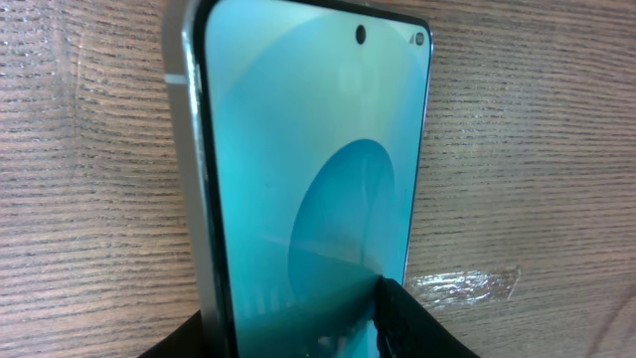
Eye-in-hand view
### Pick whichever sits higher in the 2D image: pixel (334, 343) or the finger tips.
The finger tips

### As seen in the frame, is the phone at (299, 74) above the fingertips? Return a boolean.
True

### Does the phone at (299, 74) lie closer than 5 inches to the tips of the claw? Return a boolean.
True

